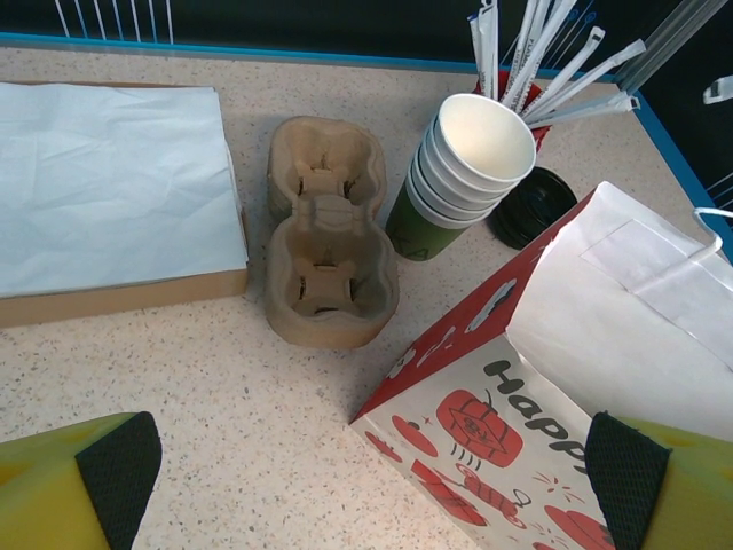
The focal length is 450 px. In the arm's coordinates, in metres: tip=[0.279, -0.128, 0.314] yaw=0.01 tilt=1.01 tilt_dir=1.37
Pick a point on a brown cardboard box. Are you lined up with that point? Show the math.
Brown cardboard box: pixel (39, 308)
Where the gripper would land if lowered straight down: (252, 496)
Gap right in the picture ≈ -0.178 m
Gap up in the picture ≈ 0.123 m
Picture right, in the arm's axes = (cos(yaw), sin(yaw)) = (cos(0.01), sin(0.01)) = (1.000, 0.010)
Picture up, in the arm's axes = (-sin(yaw), cos(yaw)) = (-0.010, 1.000)
Move = gap right × picture right + gap up × picture up = -0.178 × (1.000, 0.010) + 0.123 × (-0.010, 1.000) = (-0.179, 0.121) m
Target = tip + move = (0.279, -0.128) + (-0.179, 0.121) = (0.100, -0.007) m
Distance to move = √((-0.179)² + 0.121²) = 0.216 m
Lined up (within 0.02 m)? 0.216 ≥ 0.02, so no
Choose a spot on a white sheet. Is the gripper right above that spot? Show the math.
White sheet: pixel (118, 191)
Where the gripper would land if lowered straight down: (252, 496)
Gap right in the picture ≈ -0.142 m
Gap up in the picture ≈ 0.219 m
Picture right, in the arm's axes = (cos(yaw), sin(yaw)) = (cos(0.01), sin(0.01)) = (1.000, 0.010)
Picture up, in the arm's axes = (-sin(yaw), cos(yaw)) = (-0.010, 1.000)
Move = gap right × picture right + gap up × picture up = -0.142 × (1.000, 0.010) + 0.219 × (-0.010, 1.000) = (-0.144, 0.218) m
Target = tip + move = (0.279, -0.128) + (-0.144, 0.218) = (0.135, 0.090) m
Distance to move = √((-0.144)² + 0.218²) = 0.261 m
Lined up (within 0.02 m)? 0.261 ≥ 0.02, so no
